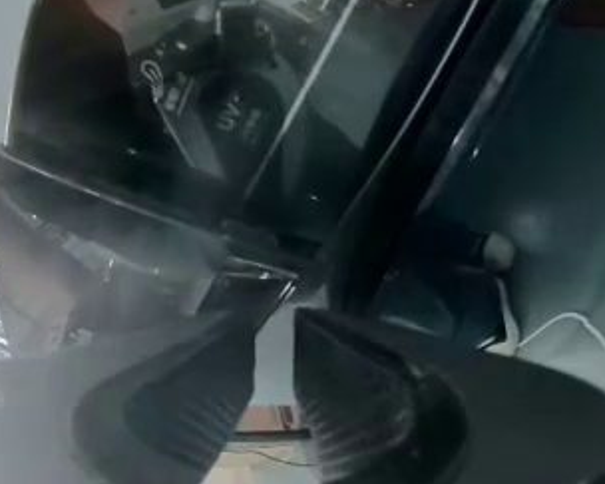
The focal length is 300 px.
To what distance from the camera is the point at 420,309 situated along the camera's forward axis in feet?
1.382

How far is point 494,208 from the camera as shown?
47.4 cm

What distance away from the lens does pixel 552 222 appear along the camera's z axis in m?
0.410

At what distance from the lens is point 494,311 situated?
16.84 inches

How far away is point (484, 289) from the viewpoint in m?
0.443

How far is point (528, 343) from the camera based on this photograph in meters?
0.445

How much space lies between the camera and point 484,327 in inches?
16.79
